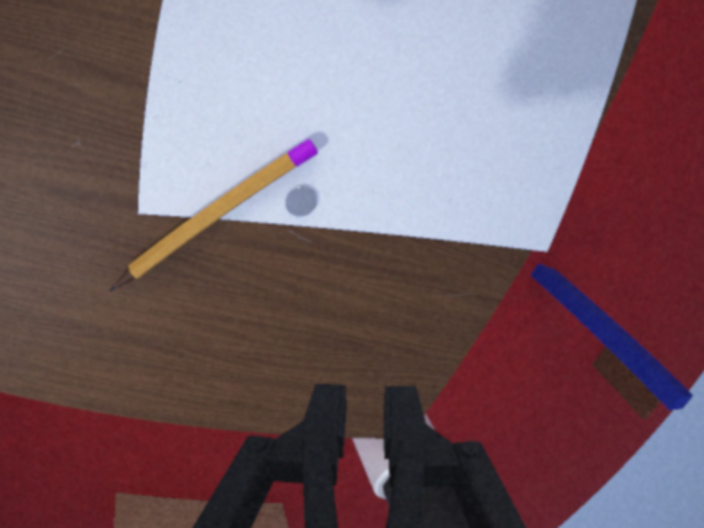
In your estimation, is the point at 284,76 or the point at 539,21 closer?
the point at 284,76

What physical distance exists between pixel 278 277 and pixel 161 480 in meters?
1.76

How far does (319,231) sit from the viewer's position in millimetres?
270

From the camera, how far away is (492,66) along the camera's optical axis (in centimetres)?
24.5

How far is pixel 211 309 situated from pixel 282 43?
16.9 centimetres

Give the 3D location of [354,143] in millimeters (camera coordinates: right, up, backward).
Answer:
(1, 69, -247)

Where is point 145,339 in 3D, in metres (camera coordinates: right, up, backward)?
(-0.139, -0.050, -0.270)

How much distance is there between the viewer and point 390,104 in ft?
0.79

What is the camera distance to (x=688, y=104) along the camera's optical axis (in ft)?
4.66

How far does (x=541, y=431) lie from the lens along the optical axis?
235.6 centimetres

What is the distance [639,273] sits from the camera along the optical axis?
1869mm

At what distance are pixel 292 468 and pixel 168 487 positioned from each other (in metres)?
1.94

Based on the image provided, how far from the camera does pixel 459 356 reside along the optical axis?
14.74 inches

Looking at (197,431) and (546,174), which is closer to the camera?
(546,174)

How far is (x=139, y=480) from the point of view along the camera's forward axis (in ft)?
5.08

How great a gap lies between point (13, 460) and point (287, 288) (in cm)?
185.8

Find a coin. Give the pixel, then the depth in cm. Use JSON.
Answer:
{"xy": [301, 200], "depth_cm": 25.3}

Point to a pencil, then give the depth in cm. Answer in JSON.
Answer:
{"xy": [218, 210], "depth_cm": 23.2}

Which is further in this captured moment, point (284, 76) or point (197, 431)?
point (197, 431)
